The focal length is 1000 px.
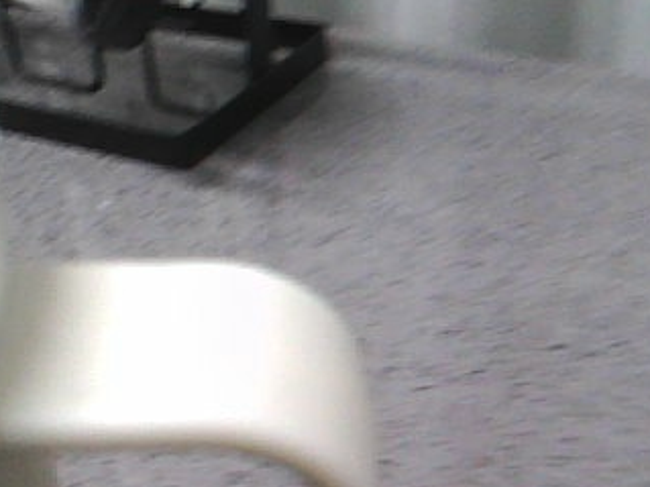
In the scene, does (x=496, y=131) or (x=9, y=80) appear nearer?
(x=496, y=131)

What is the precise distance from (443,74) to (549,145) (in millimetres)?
82

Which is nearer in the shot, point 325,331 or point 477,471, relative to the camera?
point 325,331

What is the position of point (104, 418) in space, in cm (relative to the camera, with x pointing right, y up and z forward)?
(-1.5, -1.2, 6.6)

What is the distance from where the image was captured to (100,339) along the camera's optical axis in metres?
0.072

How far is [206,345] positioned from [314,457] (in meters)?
0.012

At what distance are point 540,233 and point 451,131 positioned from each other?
0.268 ft

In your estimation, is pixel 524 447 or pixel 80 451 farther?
pixel 524 447

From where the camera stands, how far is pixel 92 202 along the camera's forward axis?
13.33 inches

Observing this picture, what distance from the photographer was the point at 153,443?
66 millimetres

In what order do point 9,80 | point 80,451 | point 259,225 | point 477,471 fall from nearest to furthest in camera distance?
1. point 80,451
2. point 477,471
3. point 259,225
4. point 9,80

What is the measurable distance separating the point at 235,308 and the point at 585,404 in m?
0.185

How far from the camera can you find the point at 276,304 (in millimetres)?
77

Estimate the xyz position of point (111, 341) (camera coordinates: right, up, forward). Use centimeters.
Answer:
(-1.5, -0.7, 7.2)

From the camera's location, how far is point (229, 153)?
1.216 feet

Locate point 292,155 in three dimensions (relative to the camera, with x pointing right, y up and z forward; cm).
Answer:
(-1.2, 3.2, 37.0)

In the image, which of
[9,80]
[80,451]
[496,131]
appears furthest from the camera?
[9,80]

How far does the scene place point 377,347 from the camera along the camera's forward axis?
26.4 centimetres

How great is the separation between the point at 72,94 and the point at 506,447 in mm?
257

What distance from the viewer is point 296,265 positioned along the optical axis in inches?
11.88

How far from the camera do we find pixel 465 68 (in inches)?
17.58

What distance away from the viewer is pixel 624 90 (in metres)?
0.422

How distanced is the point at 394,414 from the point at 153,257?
0.102 meters
